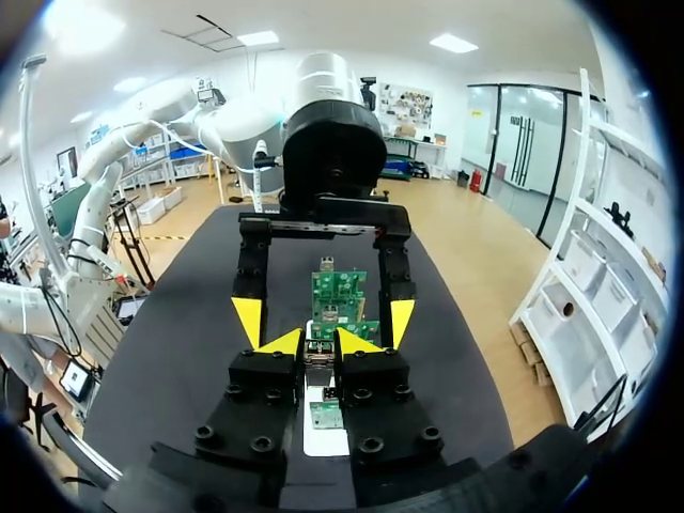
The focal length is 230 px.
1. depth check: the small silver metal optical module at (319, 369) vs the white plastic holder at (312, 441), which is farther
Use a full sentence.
Of the small silver metal optical module at (319, 369) and the white plastic holder at (312, 441), the more distant from the viewpoint is the white plastic holder.
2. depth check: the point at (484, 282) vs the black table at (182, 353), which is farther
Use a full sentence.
Of the point at (484, 282) and the black table at (182, 353), the more distant from the viewpoint is the point at (484, 282).
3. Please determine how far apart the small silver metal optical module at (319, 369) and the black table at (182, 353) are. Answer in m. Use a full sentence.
The distance of the small silver metal optical module at (319, 369) from the black table at (182, 353) is about 0.331 meters.
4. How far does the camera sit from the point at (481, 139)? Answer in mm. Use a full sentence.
The range from the camera to the point at (481, 139) is 3397 millimeters.
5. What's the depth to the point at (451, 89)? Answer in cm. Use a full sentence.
In camera coordinates, the point at (451, 89) has a depth of 329.0 centimeters.
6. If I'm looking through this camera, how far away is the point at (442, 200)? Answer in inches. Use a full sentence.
From the lens, the point at (442, 200) is about 119.4 inches away.
